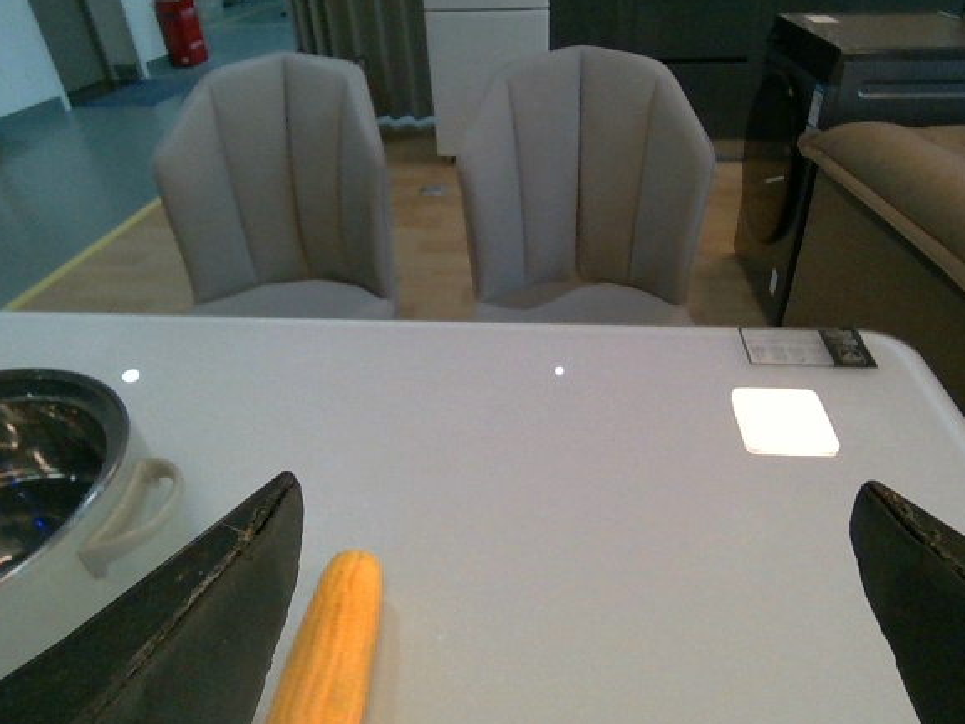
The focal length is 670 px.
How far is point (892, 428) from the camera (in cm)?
64.5
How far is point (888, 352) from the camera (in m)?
0.750
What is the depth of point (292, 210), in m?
1.322
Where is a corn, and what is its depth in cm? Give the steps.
Location: (329, 647)
Opposite edges: (294, 642), (372, 666)
Size in the image = sqrt((372 - 294)^2 + (666 - 642)^2) = 82 px
Real size ≈ 4.9 cm
Distance from the camera = focal length * real size / size in the image = 670 * 4.9 / 82 = 40.0 cm
